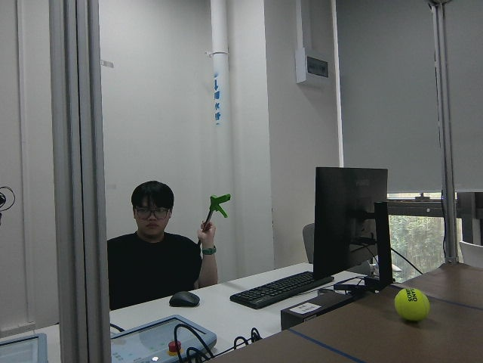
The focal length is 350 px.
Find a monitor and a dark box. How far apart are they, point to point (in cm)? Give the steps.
Monitor: at (351, 230), depth ≈ 113.0 cm
Dark box: at (330, 300), depth ≈ 100.8 cm
Gap in the image plane ≈ 20.9 cm
Depth gap = 113.0 − 100.8 = 12.2 cm
Total distance = √(gap in the image plane² + depth gap²) = √(20.9² + 12.2²) = 24.2 cm
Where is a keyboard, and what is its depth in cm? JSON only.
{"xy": [264, 295], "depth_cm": 123.6}
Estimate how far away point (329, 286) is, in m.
1.336
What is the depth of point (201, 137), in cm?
286.4
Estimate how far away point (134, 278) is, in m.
1.532
